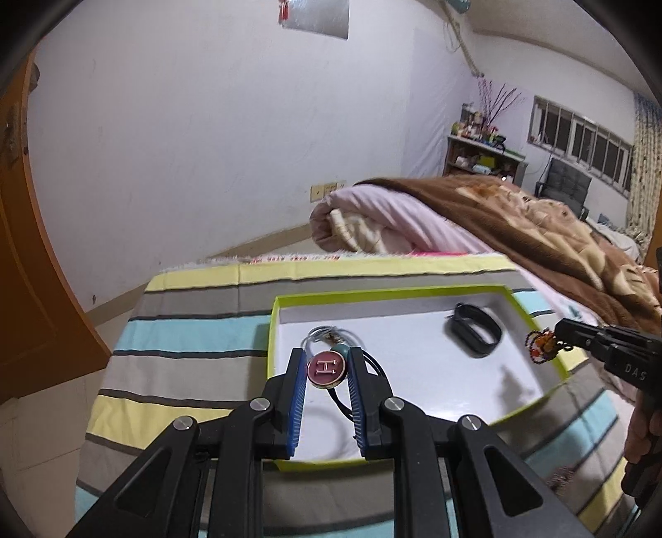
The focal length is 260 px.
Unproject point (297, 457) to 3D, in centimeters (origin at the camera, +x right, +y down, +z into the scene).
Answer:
(-2.2, 11.7, 14.9)

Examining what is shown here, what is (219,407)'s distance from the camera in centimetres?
17.5

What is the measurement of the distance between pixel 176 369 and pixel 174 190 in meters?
0.973

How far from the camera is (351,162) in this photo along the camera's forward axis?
1.385 m

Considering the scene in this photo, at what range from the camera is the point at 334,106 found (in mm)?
1096

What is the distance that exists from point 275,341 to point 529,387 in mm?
260

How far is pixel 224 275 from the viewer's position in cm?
30.9

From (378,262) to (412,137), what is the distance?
1.758 metres

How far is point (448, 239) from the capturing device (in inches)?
19.09

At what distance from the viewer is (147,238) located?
89.0 cm

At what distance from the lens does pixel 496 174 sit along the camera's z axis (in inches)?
70.98

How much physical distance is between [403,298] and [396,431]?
0.203 m

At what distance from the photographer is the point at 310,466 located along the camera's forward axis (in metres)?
0.127

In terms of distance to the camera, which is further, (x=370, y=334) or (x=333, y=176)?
(x=333, y=176)

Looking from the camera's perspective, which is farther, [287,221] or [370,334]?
[287,221]

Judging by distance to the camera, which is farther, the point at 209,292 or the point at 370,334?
the point at 209,292

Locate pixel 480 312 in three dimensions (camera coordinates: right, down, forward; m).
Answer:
(0.172, 0.026, 0.251)
